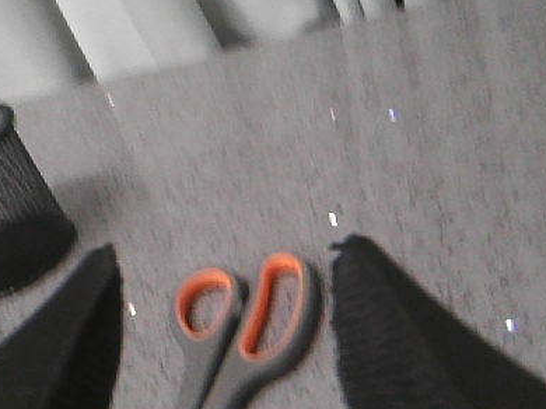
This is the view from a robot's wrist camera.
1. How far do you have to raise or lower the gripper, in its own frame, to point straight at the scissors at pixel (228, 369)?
You'd move 146 mm down.
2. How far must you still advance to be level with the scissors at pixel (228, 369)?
Around 147 mm forward.
